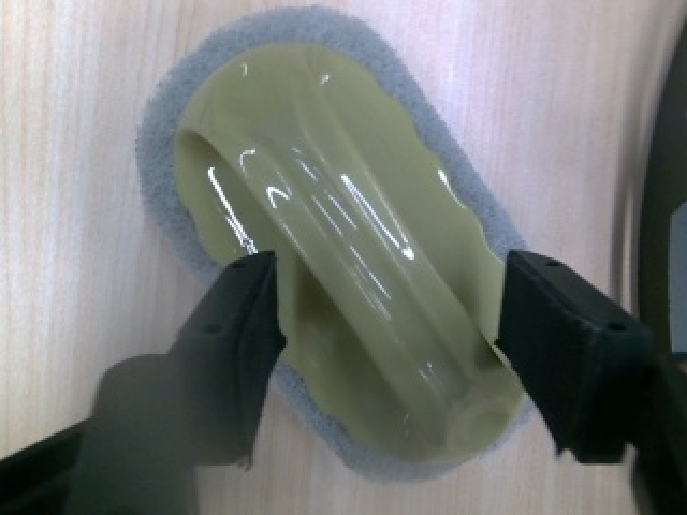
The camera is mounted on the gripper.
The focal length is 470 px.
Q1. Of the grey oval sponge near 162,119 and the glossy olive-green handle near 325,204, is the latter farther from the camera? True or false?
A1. False.

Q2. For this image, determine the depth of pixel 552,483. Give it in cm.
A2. 15.9 centimeters.

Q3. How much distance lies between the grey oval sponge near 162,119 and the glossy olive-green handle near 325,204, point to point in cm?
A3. 7.0 centimeters.

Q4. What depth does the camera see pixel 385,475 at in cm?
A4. 15.0 centimeters.

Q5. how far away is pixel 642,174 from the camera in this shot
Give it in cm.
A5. 15.0 centimeters.

